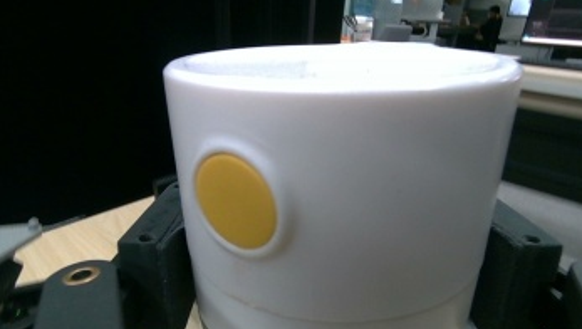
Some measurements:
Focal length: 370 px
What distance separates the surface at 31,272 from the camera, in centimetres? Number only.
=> 40.3
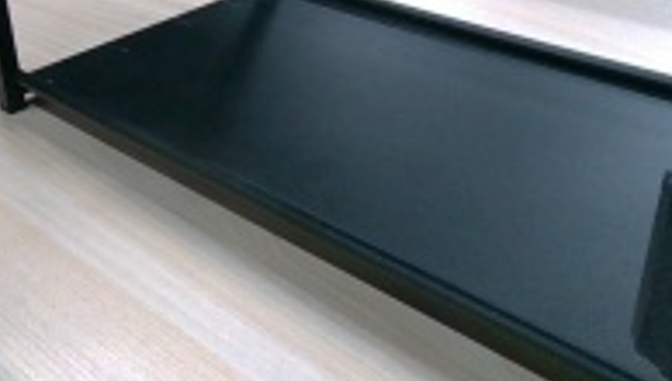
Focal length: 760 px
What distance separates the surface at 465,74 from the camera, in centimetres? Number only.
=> 37.9
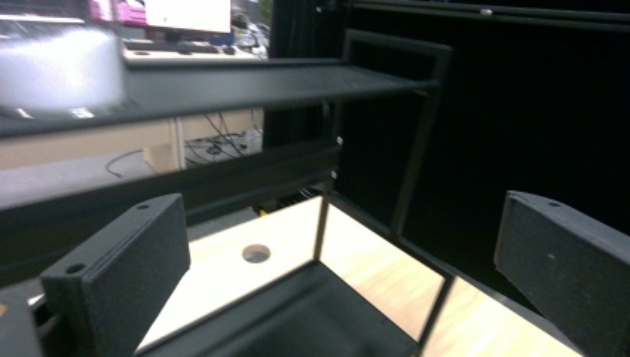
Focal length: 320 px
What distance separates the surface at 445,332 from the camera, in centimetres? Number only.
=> 43.3
